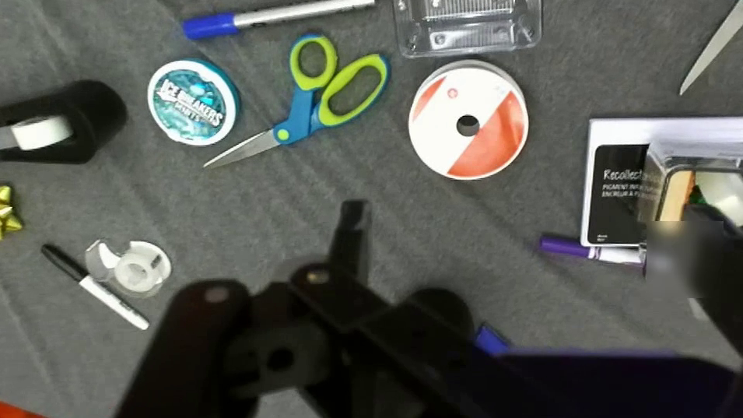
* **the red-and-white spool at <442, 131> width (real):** 10.0 centimeters
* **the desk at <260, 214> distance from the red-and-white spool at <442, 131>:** 20.8 centimeters
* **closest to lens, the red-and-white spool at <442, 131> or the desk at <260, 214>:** the red-and-white spool
